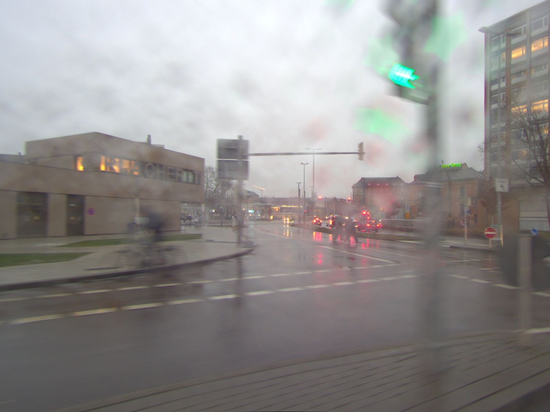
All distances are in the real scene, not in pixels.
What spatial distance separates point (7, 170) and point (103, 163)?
253 inches

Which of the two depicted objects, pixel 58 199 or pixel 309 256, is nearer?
pixel 58 199

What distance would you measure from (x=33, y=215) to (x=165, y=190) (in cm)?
1138

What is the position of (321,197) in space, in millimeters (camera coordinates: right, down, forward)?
(10634, -1716, 75870)

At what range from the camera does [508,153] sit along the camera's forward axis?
18701mm

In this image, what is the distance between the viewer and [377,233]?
97.5 ft

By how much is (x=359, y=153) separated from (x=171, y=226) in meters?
16.2

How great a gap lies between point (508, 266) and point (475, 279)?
55.5ft

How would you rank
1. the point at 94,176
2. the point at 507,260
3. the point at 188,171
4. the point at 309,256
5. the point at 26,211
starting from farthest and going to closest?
1. the point at 309,256
2. the point at 188,171
3. the point at 94,176
4. the point at 26,211
5. the point at 507,260

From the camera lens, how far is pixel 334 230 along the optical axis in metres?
21.9

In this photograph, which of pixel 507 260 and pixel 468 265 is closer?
pixel 507 260

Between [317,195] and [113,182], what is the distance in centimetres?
5336

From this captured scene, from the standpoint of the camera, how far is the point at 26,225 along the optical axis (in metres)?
22.1

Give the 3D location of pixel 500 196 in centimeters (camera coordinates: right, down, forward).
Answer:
(1304, -50, 1912)

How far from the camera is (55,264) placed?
33.1 feet

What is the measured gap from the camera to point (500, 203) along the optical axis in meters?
19.2

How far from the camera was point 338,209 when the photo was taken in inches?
859

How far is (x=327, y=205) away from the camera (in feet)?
249

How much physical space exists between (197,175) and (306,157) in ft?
139

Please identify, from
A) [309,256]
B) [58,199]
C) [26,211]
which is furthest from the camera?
[309,256]

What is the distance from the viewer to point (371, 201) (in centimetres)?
7689

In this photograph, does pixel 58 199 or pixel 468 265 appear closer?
pixel 468 265

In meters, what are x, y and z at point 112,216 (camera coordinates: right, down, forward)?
(-12.94, 0.78, 27.38)
